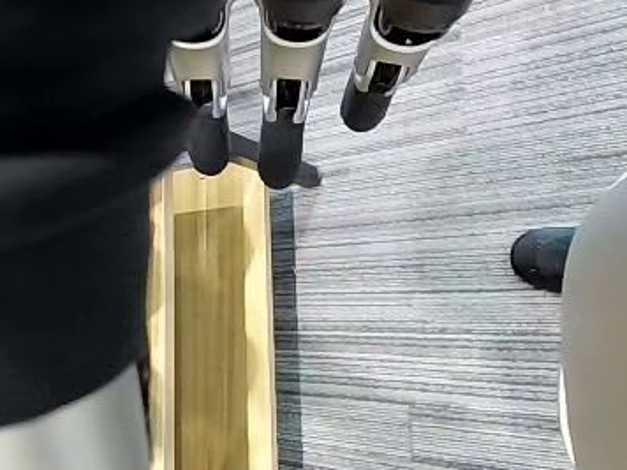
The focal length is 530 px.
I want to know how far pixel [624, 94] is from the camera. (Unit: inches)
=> 21
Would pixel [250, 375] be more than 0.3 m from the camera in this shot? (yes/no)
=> Yes.
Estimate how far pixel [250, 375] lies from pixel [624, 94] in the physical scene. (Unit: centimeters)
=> 48
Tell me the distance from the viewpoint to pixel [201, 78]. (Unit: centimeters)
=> 13
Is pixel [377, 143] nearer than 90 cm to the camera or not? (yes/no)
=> Yes.
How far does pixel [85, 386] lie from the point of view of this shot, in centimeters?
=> 6
